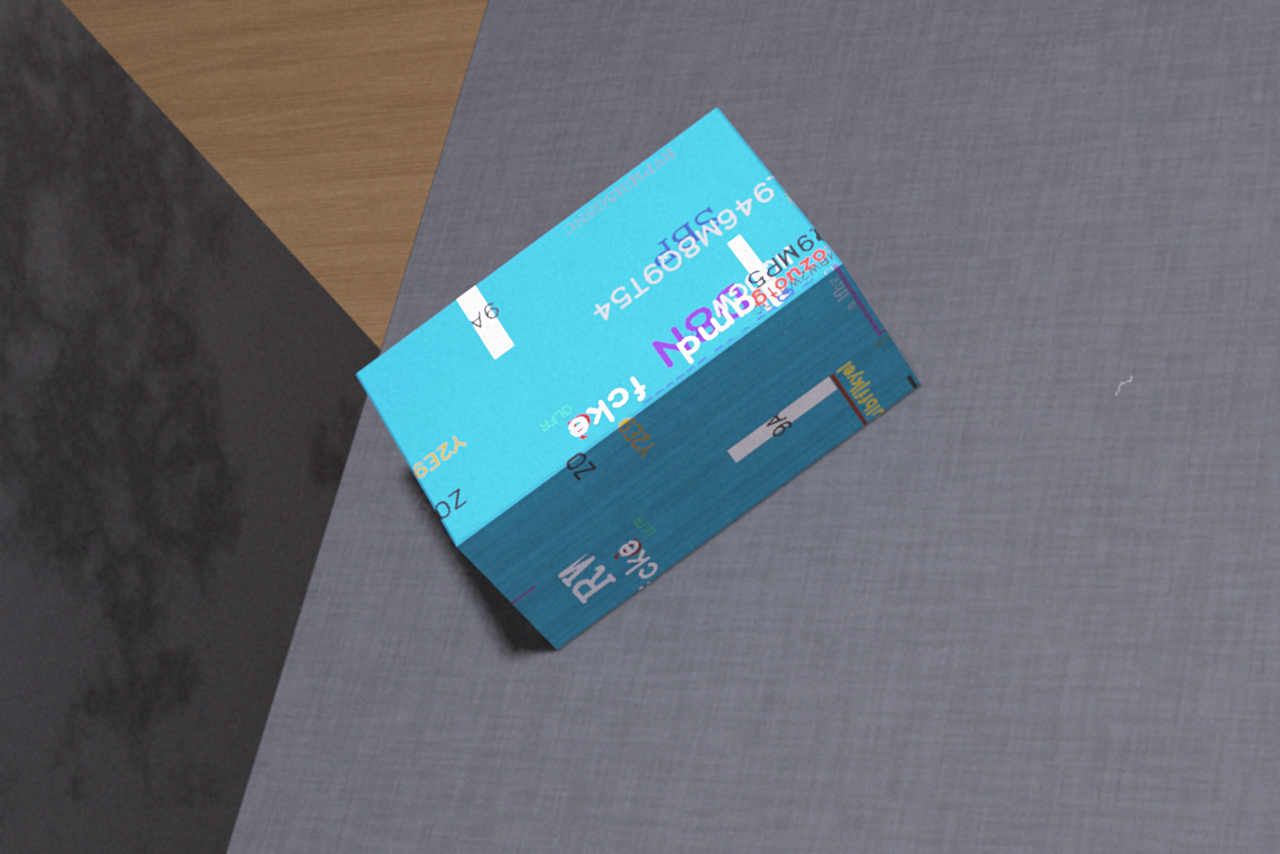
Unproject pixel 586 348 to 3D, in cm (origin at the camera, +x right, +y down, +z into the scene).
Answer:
(-1.5, -2.2, 80.4)

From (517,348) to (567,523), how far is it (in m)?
0.054

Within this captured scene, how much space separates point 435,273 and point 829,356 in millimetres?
185

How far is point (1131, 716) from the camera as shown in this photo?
0.747 metres

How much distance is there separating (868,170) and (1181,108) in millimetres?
100

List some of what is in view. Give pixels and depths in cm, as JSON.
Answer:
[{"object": "box", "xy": [635, 380], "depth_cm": 79.0}]

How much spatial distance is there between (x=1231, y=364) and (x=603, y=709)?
0.206m

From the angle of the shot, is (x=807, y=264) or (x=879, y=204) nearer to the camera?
(x=807, y=264)

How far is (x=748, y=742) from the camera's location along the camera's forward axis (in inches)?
31.22

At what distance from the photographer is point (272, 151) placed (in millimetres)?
2262

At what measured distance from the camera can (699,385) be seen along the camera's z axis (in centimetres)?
78.8

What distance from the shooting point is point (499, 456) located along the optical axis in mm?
797

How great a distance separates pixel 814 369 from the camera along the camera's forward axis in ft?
2.643

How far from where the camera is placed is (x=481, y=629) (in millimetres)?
854

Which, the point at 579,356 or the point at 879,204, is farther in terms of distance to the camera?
the point at 879,204

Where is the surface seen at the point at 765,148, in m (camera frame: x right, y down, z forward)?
(0.041, -0.090, 0.907)

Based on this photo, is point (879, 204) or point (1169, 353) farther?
point (879, 204)

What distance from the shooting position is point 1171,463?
2.566ft
